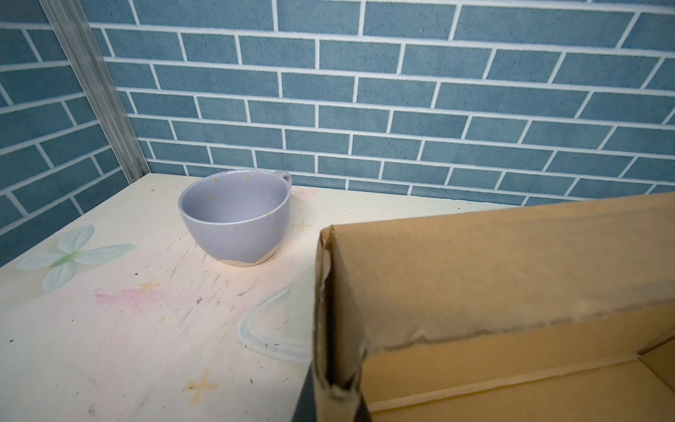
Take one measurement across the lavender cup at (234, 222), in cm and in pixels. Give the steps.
Real size ~ 12.2 cm
Edges: (234, 170), (234, 265)
Size in the image = 265 - 170 = 95 px
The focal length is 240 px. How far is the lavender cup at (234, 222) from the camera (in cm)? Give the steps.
Distance = focal length * real size / size in the image = 240 * 12.2 / 95 = 30.8 cm
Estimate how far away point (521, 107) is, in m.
0.38
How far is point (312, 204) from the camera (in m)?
0.42
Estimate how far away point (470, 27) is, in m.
0.33
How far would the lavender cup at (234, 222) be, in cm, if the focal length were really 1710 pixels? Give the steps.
Distance = focal length * real size / size in the image = 1710 * 12.2 / 95 = 219.6 cm
